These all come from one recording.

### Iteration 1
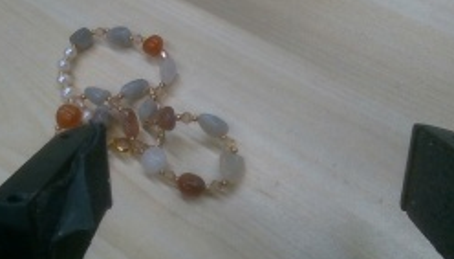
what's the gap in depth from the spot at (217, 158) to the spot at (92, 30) Approximately 1.1 inches.
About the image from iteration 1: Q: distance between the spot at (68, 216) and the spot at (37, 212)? Approximately 0.4 inches.
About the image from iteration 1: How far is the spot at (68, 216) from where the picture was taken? Approximately 2.9 inches.

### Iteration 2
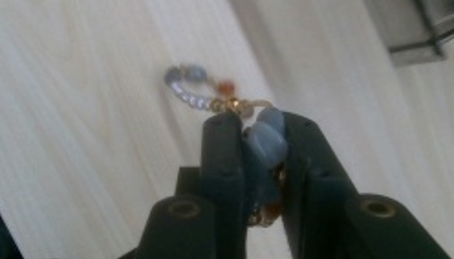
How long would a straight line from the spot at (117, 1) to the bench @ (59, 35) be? Approximately 1.3 inches.
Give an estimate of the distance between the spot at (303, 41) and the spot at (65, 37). Approximately 4.8 inches.
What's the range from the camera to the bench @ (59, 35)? Approximately 7.6 inches.
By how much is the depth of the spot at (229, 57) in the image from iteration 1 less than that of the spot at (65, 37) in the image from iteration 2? 1.3 inches.

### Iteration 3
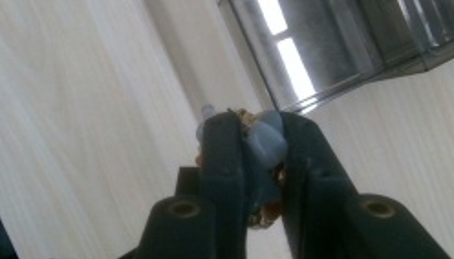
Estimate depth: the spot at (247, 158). Approximately 3.6 inches.
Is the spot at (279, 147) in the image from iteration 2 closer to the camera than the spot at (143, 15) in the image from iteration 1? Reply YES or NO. YES.
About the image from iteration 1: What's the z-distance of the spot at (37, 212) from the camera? Approximately 2.5 inches.
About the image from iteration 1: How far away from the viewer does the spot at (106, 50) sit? Approximately 6.6 inches.
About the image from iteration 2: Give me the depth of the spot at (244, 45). Approximately 8.2 inches.
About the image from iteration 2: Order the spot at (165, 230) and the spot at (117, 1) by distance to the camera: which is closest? The spot at (165, 230).
